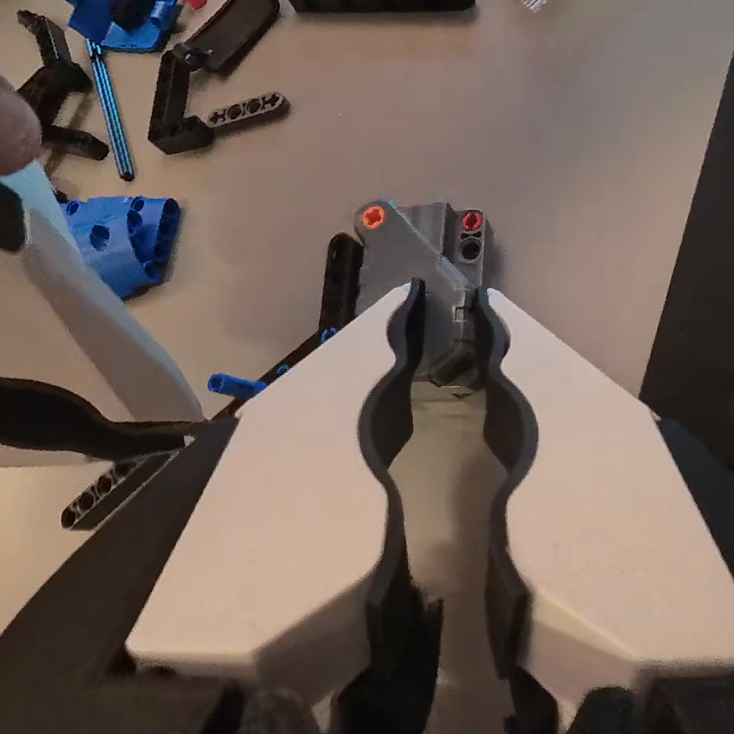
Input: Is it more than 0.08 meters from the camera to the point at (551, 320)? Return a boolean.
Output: True
